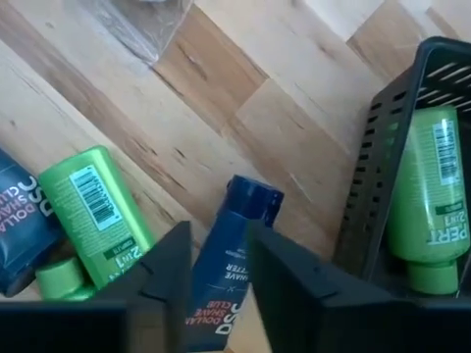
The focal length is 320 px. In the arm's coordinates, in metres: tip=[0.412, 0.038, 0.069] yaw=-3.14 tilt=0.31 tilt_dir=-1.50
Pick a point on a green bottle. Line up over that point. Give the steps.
Green bottle: pixel (434, 200)
Going straight down, the gripper lands at: (213, 201)
Offset right in the picture ≈ 0.111 m
Offset up in the picture ≈ 0.004 m
Picture right, in the arm's axes = (cos(yaw), sin(yaw)) = (cos(-3.14), sin(-3.14)) = (-1.000, -0.002)
Picture up, in the arm's axes = (-sin(yaw), cos(yaw)) = (0.002, -1.000)
Move = offset right * picture right + offset up * picture up = 0.111 * (-1.000, -0.002) + 0.004 * (0.002, -1.000) = (-0.111, -0.004) m
Target = tip + move = (0.412, 0.038) + (-0.111, -0.004) = (0.301, 0.034) m
Distance to move = sqrt((-0.111)^2 + (-0.004)^2) = 0.111 m
Lined up before moving (within 0.02 m)? 0.111 >= 0.02, so no
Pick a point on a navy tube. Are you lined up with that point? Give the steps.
Navy tube: pixel (228, 257)
Going straight down, the gripper lands at: (213, 201)
Offset right in the picture ≈ 0.006 m
Offset up in the picture ≈ -0.025 m
Picture right, in the arm's axes = (cos(yaw), sin(yaw)) = (cos(-3.14), sin(-3.14)) = (-1.000, -0.002)
Picture up, in the arm's axes = (-sin(yaw), cos(yaw)) = (0.002, -1.000)
Move = offset right * picture right + offset up * picture up = 0.006 * (-1.000, -0.002) + (-0.025) * (0.002, -1.000) = (-0.006, 0.025) m
Target = tip + move = (0.412, 0.038) + (-0.006, 0.025) = (0.406, 0.063) m
Distance to move = sqrt((-0.006)^2 + 0.025^2) = 0.026 m
Lined up (within 0.02 m)? 0.026 >= 0.02, so no
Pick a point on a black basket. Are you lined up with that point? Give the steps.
Black basket: pixel (383, 167)
Going straight down, the gripper lands at: (213, 201)
Offset right in the picture ≈ 0.076 m
Offset up in the picture ≈ 0.022 m
Picture right, in the arm's axes = (cos(yaw), sin(yaw)) = (cos(-3.14), sin(-3.14)) = (-1.000, -0.002)
Picture up, in the arm's axes = (-sin(yaw), cos(yaw)) = (0.002, -1.000)
Move = offset right * picture right + offset up * picture up = 0.076 * (-1.000, -0.002) + 0.022 * (0.002, -1.000) = (-0.076, -0.022) m
Target = tip + move = (0.412, 0.038) + (-0.076, -0.022) = (0.336, 0.016) m
Distance to move = sqrt((-0.076)^2 + (-0.022)^2) = 0.079 m
Lined up (within 0.02 m)? 0.079 >= 0.02, so no
